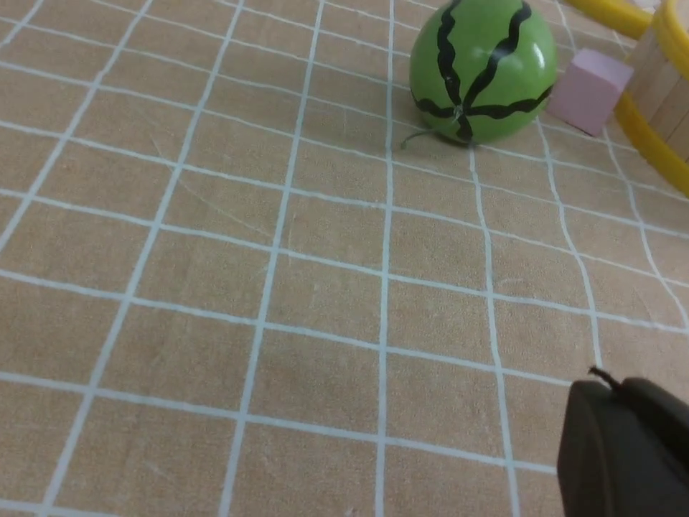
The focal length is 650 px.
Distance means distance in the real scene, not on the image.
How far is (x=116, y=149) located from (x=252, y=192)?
59 mm

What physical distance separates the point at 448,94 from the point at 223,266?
14.2cm

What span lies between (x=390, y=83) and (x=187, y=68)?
11.4 centimetres

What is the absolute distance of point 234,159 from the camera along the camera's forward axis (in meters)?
0.293

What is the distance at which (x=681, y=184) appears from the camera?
38.2 cm

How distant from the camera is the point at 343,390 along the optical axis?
22.4cm

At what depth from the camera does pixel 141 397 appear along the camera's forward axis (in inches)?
8.01

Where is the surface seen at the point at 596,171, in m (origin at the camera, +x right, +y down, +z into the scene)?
(0.144, -0.050, 0.371)

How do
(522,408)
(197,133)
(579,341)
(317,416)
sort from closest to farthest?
(317,416)
(522,408)
(579,341)
(197,133)

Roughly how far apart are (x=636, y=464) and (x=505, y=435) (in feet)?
0.478

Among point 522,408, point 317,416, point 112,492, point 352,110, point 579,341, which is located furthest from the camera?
point 352,110

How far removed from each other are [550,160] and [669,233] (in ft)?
0.245

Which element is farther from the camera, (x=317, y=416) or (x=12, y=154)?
(x=12, y=154)

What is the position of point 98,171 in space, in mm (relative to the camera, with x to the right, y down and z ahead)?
(-99, -35, 266)

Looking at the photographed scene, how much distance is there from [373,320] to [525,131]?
0.190 meters

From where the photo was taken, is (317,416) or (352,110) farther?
(352,110)

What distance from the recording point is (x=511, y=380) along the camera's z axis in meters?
0.247

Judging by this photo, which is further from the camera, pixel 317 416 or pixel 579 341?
pixel 579 341

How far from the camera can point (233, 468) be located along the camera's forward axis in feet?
0.641

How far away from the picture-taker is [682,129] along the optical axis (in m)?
0.376

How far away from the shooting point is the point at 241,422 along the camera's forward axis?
0.677 feet

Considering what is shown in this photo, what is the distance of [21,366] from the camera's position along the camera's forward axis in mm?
201

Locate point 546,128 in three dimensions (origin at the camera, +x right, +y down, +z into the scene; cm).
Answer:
(12.2, -7.9, 39.2)
